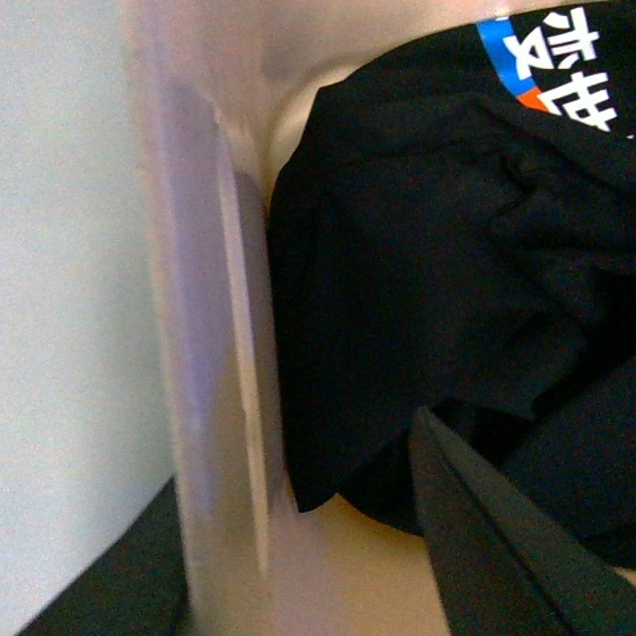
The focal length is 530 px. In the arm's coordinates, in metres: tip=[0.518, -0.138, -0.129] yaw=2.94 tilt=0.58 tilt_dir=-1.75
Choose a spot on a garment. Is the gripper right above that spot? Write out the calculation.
Garment: pixel (488, 239)
Where the gripper would land: (295, 381)
Error right in the picture ~ 0.078 m
Error up in the picture ~ 0.064 m
Picture right, in the arm's axes = (cos(yaw), sin(yaw)) = (cos(2.94), sin(2.94)) = (-0.980, 0.200)
Picture up, in the arm's axes = (-sin(yaw), cos(yaw)) = (-0.200, -0.980)
Move = error right * picture right + error up * picture up = 0.078 * (-0.980, 0.200) + 0.064 * (-0.200, -0.980) = (-0.089, -0.047) m
Target = tip + move = (0.518, -0.138) + (-0.089, -0.047) = (0.429, -0.185) m
Length of the move = sqrt((-0.089)**2 + (-0.047)**2) = 0.101 m
Lined up (within 0.02 m)? 0.101 >= 0.02, so no
